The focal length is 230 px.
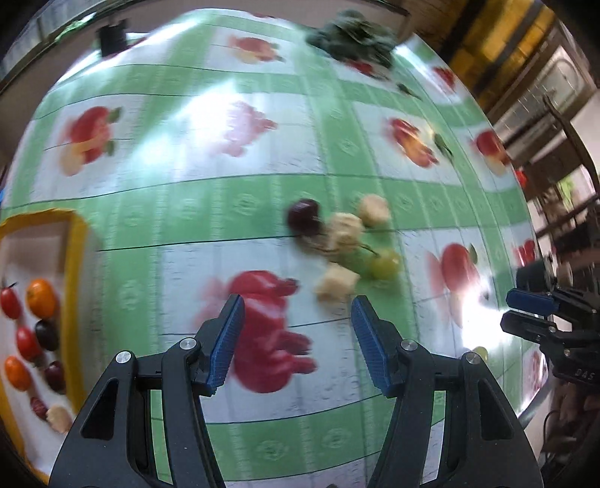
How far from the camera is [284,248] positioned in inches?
6.88

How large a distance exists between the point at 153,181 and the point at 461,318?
325 millimetres

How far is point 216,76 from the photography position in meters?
0.235

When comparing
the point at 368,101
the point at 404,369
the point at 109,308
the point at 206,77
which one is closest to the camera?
the point at 404,369

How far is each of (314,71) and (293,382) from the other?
1.280 feet

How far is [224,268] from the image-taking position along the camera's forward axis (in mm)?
162

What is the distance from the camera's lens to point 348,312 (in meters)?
0.166

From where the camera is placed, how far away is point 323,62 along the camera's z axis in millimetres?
300

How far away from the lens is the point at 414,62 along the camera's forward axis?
0.353m

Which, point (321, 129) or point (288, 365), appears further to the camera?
point (321, 129)

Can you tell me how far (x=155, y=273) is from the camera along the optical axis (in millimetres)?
150

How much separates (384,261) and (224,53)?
359mm

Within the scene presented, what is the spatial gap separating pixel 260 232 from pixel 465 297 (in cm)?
21.4

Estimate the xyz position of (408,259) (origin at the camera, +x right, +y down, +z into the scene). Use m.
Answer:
(0.100, 0.013, 0.192)

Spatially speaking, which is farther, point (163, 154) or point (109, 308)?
point (163, 154)

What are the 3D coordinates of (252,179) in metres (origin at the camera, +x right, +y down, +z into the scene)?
(-0.038, -0.056, 0.191)

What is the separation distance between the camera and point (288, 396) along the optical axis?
0.136 metres
